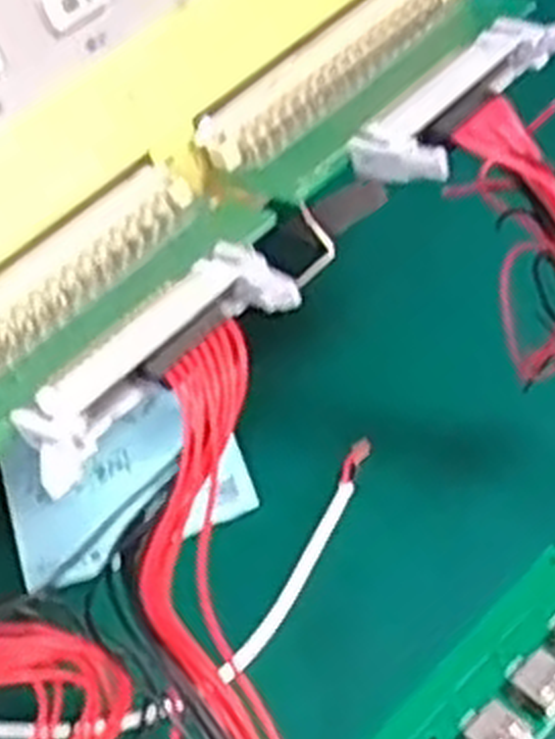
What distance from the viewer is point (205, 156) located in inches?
11.87

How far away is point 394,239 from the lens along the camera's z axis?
1.432 feet

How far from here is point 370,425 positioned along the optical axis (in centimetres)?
37.8

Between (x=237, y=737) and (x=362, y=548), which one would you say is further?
(x=362, y=548)

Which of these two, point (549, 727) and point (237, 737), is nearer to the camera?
point (237, 737)

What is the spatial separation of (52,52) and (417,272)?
18.8 cm

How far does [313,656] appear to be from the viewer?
32.2cm

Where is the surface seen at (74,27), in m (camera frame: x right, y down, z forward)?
(-0.044, -0.075, 0.272)

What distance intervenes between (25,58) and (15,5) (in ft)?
0.035

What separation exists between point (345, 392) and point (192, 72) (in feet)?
0.432

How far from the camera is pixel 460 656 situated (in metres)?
0.316

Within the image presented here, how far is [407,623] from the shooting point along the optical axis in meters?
0.327

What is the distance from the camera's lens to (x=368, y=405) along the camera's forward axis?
385 millimetres

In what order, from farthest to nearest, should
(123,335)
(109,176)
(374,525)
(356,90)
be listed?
(374,525), (356,90), (109,176), (123,335)

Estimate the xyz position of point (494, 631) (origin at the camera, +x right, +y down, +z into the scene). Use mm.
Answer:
(63, 76, 320)

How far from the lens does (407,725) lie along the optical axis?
0.996 ft

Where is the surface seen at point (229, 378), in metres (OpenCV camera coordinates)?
(-0.009, 0.002, 0.240)

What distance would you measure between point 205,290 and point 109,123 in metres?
0.055

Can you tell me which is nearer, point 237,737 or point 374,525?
point 237,737

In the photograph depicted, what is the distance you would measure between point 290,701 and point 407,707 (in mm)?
33

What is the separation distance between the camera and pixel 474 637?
320mm

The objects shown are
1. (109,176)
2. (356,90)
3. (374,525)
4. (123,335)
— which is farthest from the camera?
(374,525)

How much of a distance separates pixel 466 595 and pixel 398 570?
0.072ft
